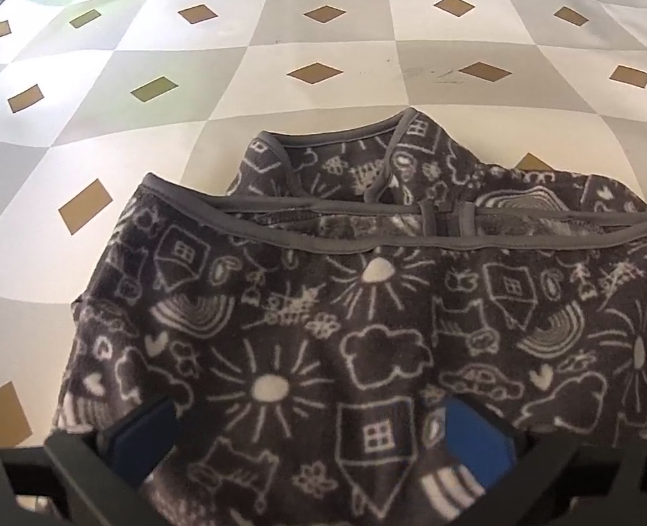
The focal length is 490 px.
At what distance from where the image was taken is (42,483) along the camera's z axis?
7.7cm

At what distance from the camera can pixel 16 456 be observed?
0.08m

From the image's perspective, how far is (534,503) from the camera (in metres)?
0.07

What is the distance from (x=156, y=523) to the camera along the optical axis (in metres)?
0.06

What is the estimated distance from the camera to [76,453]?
82 mm

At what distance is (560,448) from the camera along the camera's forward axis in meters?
0.09

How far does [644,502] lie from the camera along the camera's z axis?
0.06 m
